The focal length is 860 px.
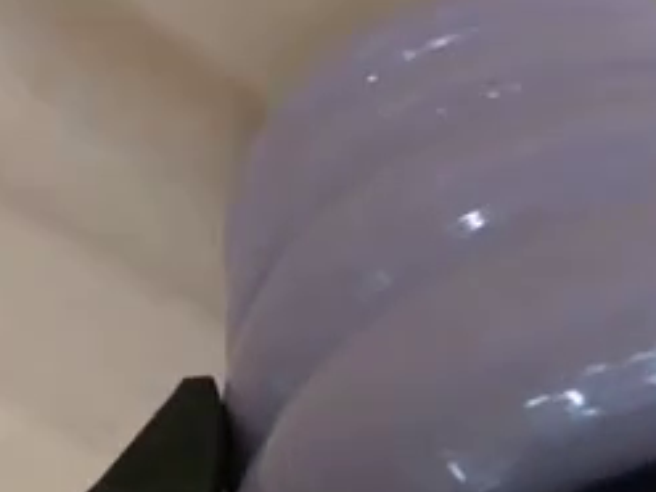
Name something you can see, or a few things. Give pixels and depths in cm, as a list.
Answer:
- ribbed lilac mug (607, 310): 6.7 cm

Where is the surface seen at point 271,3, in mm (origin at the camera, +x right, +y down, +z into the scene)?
(-11, -44, 159)

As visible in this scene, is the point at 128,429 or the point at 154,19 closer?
the point at 154,19

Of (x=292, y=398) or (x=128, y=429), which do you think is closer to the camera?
(x=292, y=398)

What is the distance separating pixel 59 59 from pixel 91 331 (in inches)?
2.38

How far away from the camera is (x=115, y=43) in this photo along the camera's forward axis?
159mm

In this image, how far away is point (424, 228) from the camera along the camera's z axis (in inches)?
3.36

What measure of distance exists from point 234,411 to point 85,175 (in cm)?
9.2

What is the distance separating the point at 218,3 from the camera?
158mm

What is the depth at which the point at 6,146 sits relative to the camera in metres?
0.165

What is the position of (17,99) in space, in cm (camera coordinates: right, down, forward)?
(-6.1, -2.9, 16.1)

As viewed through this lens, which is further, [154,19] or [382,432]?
[154,19]

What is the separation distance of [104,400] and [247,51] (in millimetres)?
86

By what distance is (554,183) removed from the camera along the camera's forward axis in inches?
3.32

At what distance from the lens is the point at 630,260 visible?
0.227 ft

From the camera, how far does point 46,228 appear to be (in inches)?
6.82

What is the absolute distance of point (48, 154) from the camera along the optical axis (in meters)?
0.167

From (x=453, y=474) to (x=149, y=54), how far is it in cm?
11.8
